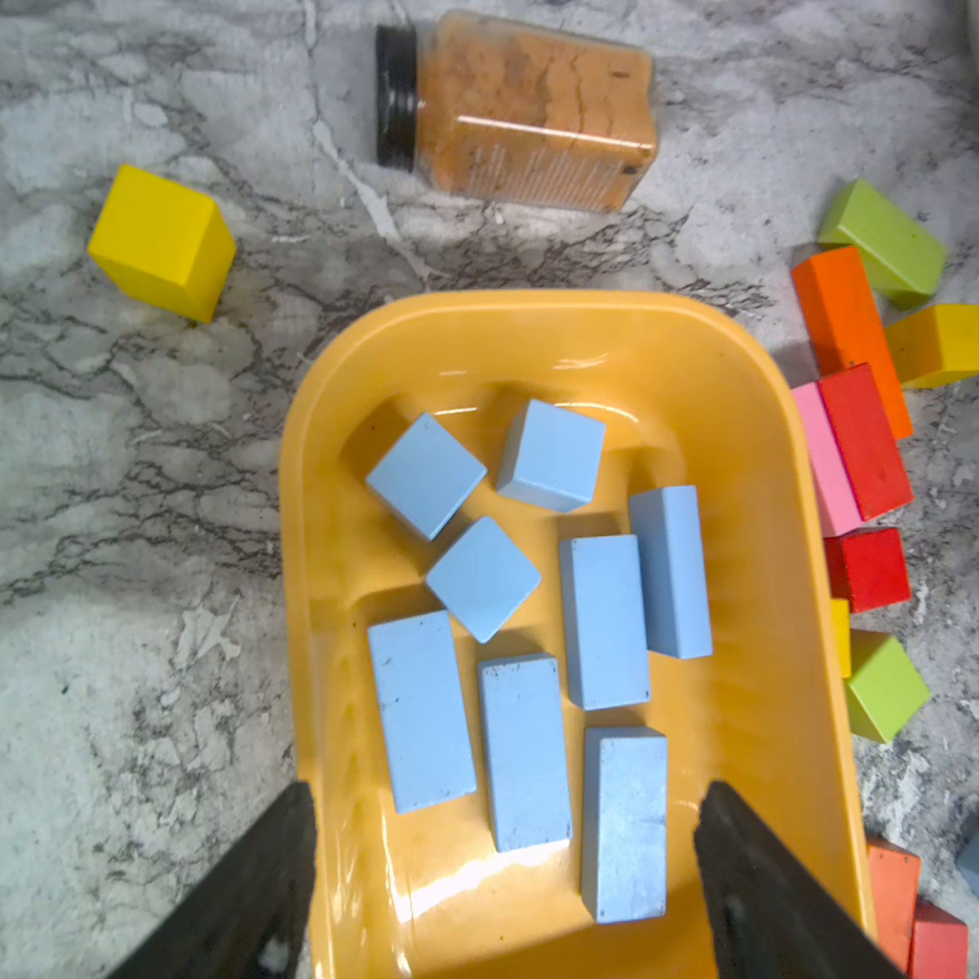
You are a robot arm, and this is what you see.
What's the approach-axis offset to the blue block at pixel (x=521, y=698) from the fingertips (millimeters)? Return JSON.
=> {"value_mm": 82}
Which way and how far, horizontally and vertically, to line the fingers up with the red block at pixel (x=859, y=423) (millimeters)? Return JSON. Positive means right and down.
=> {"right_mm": 149, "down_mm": -12}
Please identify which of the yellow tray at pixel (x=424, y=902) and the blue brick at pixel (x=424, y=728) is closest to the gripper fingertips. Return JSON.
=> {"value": "blue brick"}
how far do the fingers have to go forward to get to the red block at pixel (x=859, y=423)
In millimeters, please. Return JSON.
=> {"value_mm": 154}
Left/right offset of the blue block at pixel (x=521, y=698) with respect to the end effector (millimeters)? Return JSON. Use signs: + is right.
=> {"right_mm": 8}
